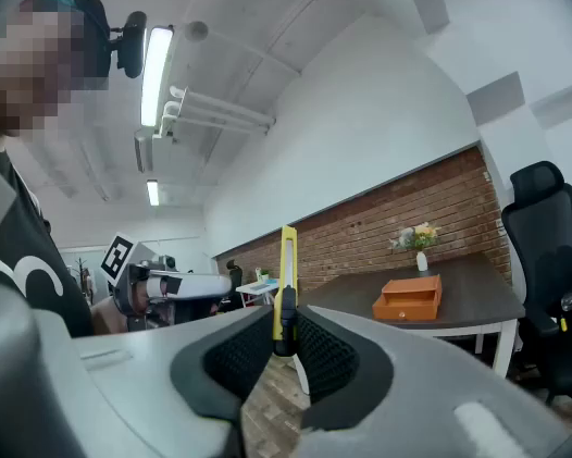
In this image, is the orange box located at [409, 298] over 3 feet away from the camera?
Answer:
no
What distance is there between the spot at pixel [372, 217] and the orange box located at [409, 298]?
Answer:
2.7 feet
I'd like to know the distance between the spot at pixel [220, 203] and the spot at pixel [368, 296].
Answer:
11.5 feet
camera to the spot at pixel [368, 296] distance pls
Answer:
2.7 feet
